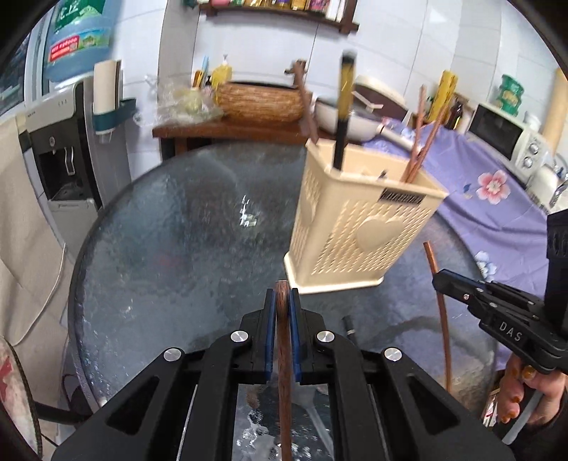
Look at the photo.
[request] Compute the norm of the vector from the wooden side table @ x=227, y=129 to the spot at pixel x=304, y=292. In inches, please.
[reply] 24.9
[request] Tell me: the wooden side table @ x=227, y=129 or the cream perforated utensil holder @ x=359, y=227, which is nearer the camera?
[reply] cream perforated utensil holder
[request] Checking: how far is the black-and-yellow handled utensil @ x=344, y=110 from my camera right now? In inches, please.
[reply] 4.3
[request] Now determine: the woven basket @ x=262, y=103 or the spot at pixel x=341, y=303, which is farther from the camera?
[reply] woven basket @ x=262, y=103
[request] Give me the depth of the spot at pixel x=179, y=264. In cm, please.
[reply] 25.2
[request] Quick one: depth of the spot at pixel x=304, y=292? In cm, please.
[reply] 25.3
